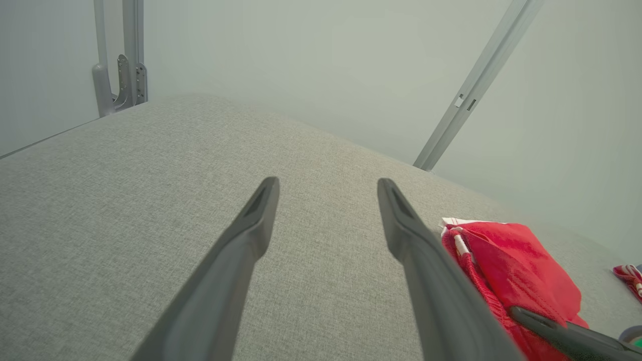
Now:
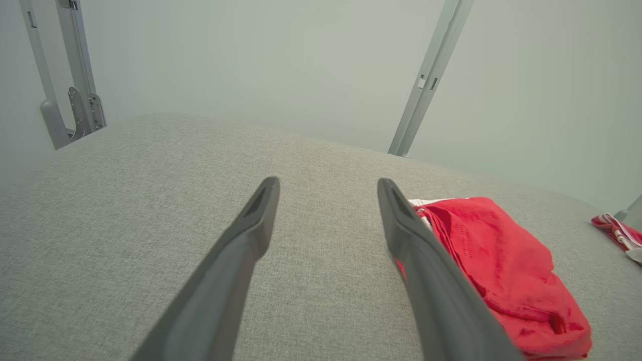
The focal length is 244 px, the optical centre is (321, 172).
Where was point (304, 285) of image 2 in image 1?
[334, 281]
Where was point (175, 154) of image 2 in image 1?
[222, 136]
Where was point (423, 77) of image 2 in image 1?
[462, 96]
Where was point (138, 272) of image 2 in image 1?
[186, 242]
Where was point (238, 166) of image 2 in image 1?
[278, 157]
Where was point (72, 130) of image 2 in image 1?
[115, 95]
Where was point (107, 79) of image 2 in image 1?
[156, 52]
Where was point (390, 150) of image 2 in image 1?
[416, 163]
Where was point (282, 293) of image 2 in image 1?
[314, 285]
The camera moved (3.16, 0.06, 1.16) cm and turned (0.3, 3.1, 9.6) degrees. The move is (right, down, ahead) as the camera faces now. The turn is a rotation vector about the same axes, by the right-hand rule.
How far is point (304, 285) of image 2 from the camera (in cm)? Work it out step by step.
Match in image 1: (334, 281)
Lens distortion: small
Without the rotation = (334, 281) rotated by (-0.3, -3.1, -9.6) degrees = (339, 280)
Disparity in x = 339 − 304 = 35 px
Pixels from centre = 339 − 321 = 18 px
Depth = (focal length × move right − pixels from centre × move ahead) ÷ disparity = (244 × 3.16 − 18 × 1.16) ÷ 35 = (771.04 − 20.88) ÷ 35 = 750.16 ÷ 35 = 21.4 cm
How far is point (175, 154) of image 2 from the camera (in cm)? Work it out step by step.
Match in image 1: (222, 136)
Lens distortion: small
Without the rotation = (222, 136) rotated by (-0.3, -3.1, -9.6) degrees = (202, 155)
Disparity in x = 202 − 175 = 27 px
Pixels from centre = 202 − 321 = -119 px
Depth = (focal length × move right − pixels from centre × move ahead) ÷ disparity = (244 × 3.16 − (-119) × 1.16) ÷ 27 = (771.04 − (-138.04)) ÷ 27 = 909.08 ÷ 27 = 33.7 cm
